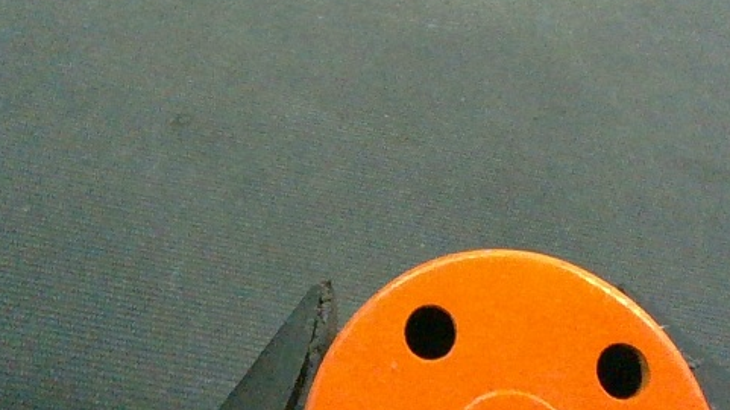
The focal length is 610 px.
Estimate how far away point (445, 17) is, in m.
0.391
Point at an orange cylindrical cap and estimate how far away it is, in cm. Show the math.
Position in the image: (512, 384)
Edges: (317, 369), (689, 369)
Apparent span = 689 - 317 = 372 px
Actual span ≈ 4.2 cm
Depth = focal length × actual span / apparent span = 610 × 4.2 / 372 = 6.9 cm
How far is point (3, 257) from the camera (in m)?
0.249
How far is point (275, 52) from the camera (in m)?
0.344
